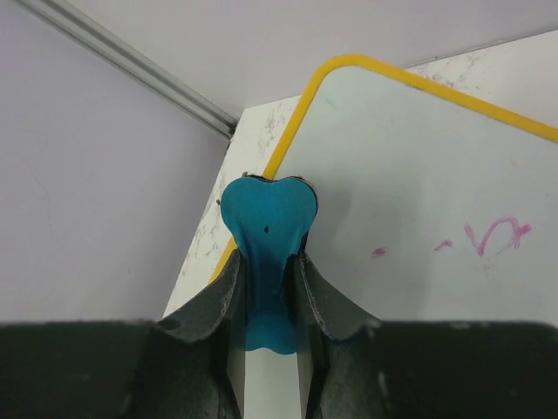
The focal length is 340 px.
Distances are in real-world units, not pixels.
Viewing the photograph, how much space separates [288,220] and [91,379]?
10.1 centimetres

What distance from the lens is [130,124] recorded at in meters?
0.518

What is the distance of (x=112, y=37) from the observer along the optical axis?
0.470 m

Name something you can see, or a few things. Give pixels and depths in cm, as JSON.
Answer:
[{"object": "blue eraser", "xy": [266, 226], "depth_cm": 12.9}]

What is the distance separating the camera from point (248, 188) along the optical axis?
5.06 inches

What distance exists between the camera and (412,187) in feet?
0.519

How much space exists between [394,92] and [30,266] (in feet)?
1.638

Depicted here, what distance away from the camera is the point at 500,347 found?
3.3 centimetres

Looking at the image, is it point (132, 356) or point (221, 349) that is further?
point (221, 349)

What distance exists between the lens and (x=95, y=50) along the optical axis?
0.473m

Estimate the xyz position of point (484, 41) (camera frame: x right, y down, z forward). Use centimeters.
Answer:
(17.7, -14.5, 28.9)

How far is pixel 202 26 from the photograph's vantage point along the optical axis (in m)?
0.390

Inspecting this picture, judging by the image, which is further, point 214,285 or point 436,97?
point 436,97

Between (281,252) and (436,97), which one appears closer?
(281,252)

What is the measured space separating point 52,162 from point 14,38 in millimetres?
155

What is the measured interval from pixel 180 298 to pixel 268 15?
0.375 meters

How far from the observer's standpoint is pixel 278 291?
132 millimetres

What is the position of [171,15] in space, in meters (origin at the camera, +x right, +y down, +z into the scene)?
(-0.122, -0.224, 0.388)
